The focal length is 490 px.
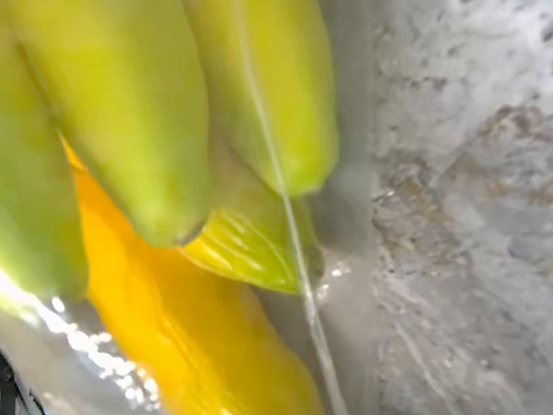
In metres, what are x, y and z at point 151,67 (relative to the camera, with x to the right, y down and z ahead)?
(-0.020, -0.021, 0.085)

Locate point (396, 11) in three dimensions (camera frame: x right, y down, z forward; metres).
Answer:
(0.024, -0.035, 0.101)

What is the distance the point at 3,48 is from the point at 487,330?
0.298ft

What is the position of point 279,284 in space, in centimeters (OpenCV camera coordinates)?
(0.1, 1.5, 9.9)

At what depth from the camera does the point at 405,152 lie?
0.321 feet

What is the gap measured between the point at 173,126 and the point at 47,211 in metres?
0.03

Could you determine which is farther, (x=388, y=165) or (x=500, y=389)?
(x=388, y=165)

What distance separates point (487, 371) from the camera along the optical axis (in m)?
0.08

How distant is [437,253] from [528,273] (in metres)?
0.02

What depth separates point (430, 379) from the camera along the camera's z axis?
91 mm

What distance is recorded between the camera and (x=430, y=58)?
0.10 m

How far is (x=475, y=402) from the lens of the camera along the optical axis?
0.08 m

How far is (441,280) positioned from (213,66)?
5.6cm

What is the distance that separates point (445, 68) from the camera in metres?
0.09

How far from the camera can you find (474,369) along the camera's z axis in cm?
8.5

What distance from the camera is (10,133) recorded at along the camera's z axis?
0.264 ft

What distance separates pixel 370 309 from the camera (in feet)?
0.34

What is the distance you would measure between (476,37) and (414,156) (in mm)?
21
